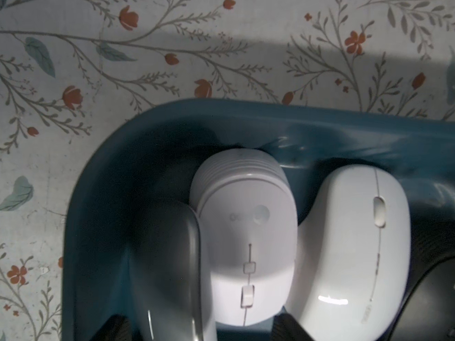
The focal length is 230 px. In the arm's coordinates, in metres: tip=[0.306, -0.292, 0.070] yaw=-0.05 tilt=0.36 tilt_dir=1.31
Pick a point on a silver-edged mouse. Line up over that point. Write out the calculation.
Silver-edged mouse: at (175, 291)
Going straight down, the gripper lands at: (196, 315)
Error right in the picture ≈ -0.009 m
Error up in the picture ≈ 0.009 m
Picture right, in the arm's axes = (cos(yaw), sin(yaw)) = (cos(-0.05), sin(-0.05)) = (0.999, -0.050)
Picture up, in the arm's axes = (-sin(yaw), cos(yaw)) = (0.050, 0.999)
Move = error right × picture right + error up × picture up = -0.009 × (0.999, -0.050) + 0.009 × (0.050, 0.999) = (-0.009, 0.009) m
New position = tip + move = (0.306, -0.292) + (-0.009, 0.009) = (0.297, -0.283) m
Length of the move = √((-0.009)² + 0.009²) = 0.013 m
Already lined up (within 0.02 m)? 0.013 < 0.02, so yes
